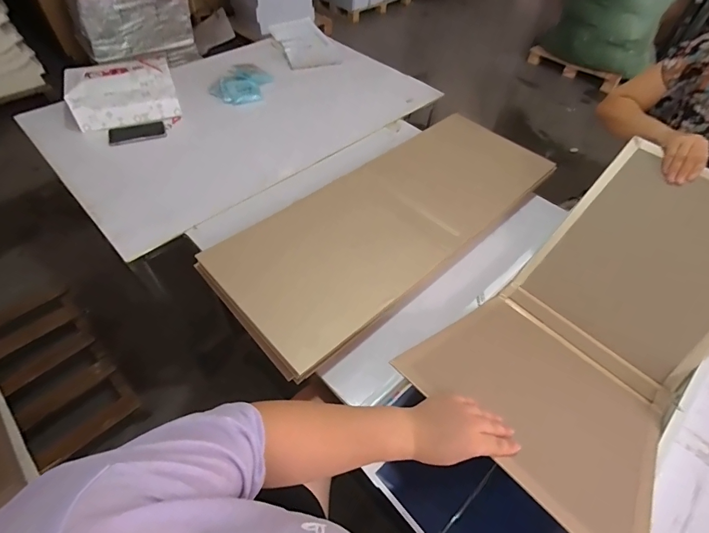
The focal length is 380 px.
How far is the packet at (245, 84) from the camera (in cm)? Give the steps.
Opposite edges: (214, 82), (270, 82)
True size ≈ 20.8 cm
Size in pixels = 270 - 214 = 56 px
Distance = focal length × true size / size in pixels = 380 × 20.8 / 56 = 141.1 cm
